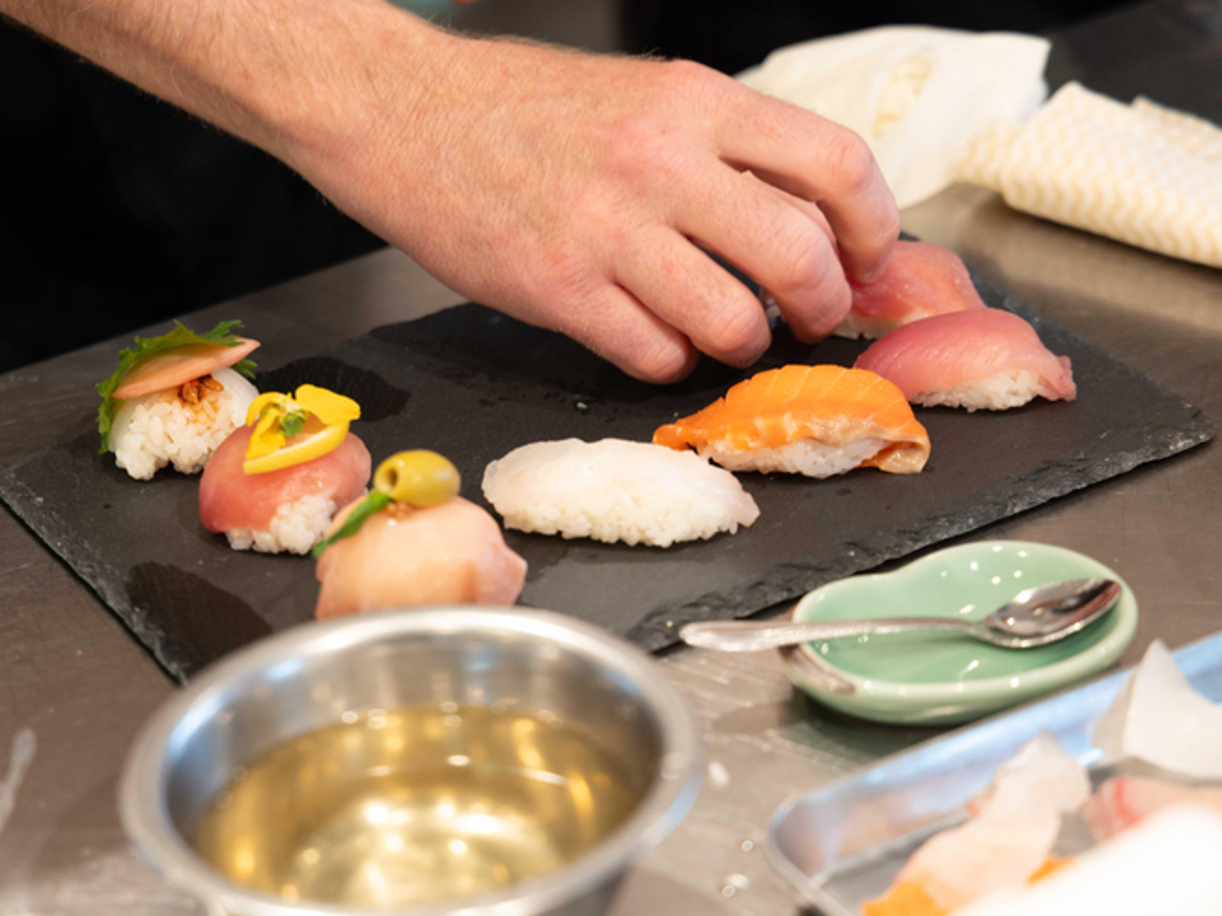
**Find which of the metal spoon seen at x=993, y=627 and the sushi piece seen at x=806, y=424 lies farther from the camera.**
the sushi piece

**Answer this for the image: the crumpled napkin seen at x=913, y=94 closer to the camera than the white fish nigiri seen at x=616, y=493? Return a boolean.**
false

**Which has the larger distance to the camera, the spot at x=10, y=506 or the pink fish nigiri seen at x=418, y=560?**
the spot at x=10, y=506

